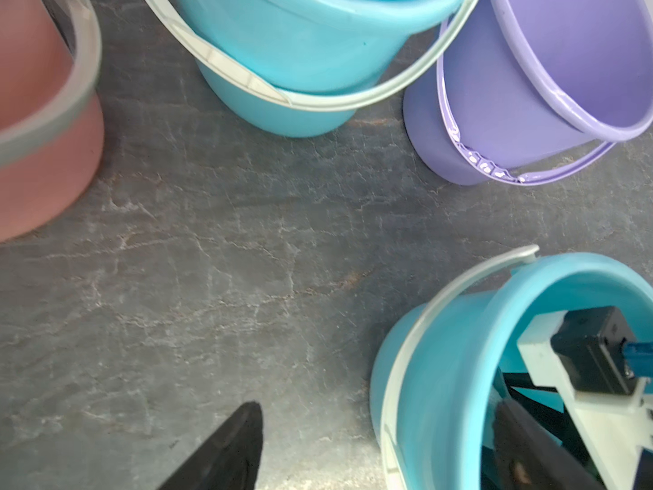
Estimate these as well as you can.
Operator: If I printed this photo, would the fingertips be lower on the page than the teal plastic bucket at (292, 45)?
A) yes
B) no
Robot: A
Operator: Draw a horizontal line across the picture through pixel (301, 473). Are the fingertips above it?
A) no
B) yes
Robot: B
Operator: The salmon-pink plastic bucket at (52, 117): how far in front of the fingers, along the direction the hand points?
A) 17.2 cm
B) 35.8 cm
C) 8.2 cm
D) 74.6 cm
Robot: C
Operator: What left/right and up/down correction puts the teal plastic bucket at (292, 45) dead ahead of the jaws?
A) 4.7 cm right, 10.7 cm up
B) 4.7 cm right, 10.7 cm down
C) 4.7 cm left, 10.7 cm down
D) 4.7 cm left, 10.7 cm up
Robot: D
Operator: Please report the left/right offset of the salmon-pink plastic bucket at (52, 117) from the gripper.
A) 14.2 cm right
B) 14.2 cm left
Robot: B
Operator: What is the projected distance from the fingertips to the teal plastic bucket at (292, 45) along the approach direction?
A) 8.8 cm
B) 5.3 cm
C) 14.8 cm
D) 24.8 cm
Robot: C
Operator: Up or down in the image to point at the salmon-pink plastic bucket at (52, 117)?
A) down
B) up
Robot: B
